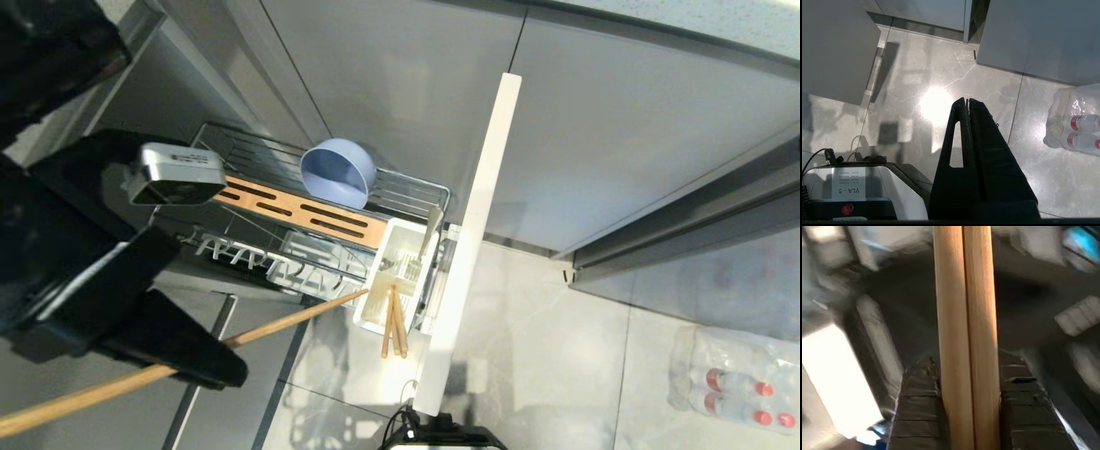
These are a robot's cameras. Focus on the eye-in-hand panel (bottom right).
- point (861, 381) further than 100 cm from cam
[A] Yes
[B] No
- B
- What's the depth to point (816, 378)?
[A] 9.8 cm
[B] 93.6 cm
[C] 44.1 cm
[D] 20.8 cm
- C
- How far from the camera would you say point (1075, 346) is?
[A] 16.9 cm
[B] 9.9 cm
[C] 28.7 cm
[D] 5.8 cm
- C
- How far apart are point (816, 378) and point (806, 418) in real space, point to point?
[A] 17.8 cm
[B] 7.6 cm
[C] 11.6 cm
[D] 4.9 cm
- D
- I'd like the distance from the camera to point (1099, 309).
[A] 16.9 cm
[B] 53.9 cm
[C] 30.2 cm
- C
